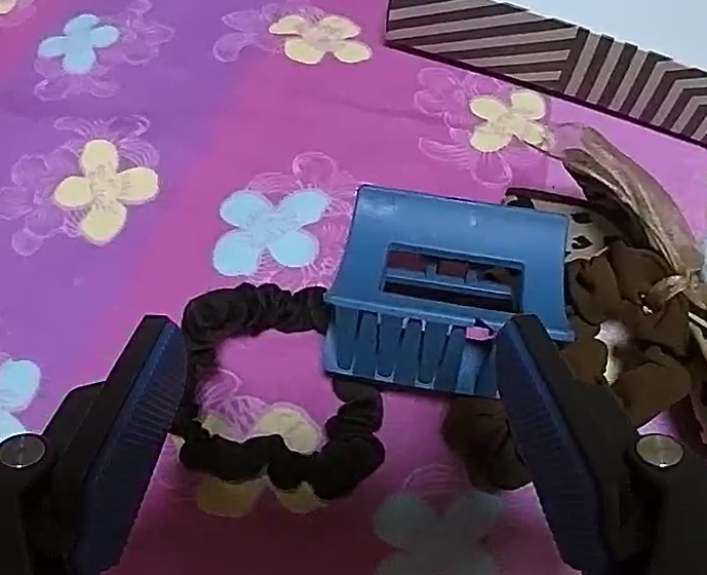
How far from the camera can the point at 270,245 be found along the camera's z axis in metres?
0.207

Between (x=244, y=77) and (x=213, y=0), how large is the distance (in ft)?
0.193

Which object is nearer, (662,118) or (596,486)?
(596,486)

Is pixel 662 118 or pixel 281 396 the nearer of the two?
pixel 281 396

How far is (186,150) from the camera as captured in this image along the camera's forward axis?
224 mm

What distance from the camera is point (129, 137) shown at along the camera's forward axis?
8.83 inches

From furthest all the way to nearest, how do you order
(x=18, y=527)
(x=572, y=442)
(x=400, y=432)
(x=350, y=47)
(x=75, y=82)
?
1. (x=350, y=47)
2. (x=75, y=82)
3. (x=400, y=432)
4. (x=572, y=442)
5. (x=18, y=527)

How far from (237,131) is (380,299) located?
0.102 meters

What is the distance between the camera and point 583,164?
7.18 inches

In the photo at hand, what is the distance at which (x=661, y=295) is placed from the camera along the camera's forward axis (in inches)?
6.71

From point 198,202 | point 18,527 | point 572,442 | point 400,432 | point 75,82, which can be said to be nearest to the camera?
point 18,527

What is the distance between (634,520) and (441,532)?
100 mm

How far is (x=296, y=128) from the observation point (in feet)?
0.764

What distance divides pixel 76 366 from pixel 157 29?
15.9 cm

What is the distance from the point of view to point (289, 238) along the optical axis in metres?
0.209

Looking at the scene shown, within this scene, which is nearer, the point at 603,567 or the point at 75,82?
the point at 603,567

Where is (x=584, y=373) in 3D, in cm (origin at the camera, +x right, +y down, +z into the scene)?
(6.5, 2.6, 17.0)

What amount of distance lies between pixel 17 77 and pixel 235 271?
0.140 metres

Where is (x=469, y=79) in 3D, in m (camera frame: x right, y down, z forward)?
(0.050, -0.087, 0.254)

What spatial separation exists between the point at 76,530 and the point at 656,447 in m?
0.077

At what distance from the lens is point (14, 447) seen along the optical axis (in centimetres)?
7.8

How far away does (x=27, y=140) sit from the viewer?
220 mm

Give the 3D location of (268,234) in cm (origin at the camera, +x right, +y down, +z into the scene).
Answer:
(-2.8, -1.7, 20.9)
